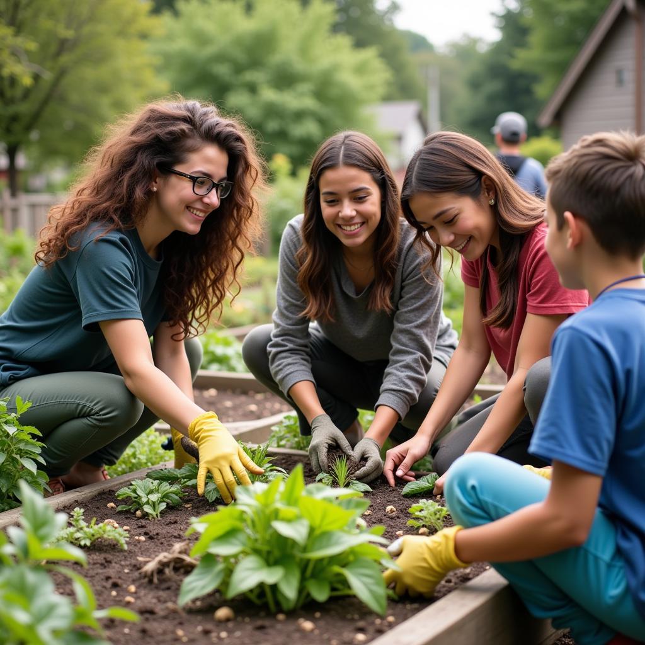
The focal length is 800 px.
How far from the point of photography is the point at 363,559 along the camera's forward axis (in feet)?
6.43

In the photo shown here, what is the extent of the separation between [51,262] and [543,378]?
5.97ft

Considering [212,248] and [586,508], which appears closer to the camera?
[586,508]

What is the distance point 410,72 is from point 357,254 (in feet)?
207

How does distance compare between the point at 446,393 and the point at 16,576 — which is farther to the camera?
the point at 446,393

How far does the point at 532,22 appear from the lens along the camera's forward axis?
32.9 m

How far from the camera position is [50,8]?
61.8ft

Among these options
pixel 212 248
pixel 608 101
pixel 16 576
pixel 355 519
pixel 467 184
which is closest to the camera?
pixel 16 576

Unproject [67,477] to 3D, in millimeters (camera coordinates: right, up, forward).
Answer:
(-1084, -658, 3416)

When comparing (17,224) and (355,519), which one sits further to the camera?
(17,224)

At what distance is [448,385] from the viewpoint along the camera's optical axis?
3.28 meters

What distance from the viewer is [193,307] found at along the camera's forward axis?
3420mm

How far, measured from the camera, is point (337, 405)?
3.81 meters

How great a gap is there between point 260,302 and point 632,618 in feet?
23.2

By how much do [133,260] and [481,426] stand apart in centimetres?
150

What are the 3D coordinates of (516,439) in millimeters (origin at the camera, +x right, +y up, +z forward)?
(785, -476, 3254)

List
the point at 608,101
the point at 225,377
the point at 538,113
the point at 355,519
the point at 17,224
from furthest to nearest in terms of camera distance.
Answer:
the point at 538,113 > the point at 608,101 > the point at 17,224 > the point at 225,377 > the point at 355,519

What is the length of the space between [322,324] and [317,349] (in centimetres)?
22

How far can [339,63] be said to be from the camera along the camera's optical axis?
29938mm

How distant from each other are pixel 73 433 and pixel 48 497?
0.25m

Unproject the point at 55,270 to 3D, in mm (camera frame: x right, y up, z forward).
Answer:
(-1009, 196, 3027)

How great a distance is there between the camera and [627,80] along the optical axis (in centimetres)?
1891

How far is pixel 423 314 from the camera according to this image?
343 cm
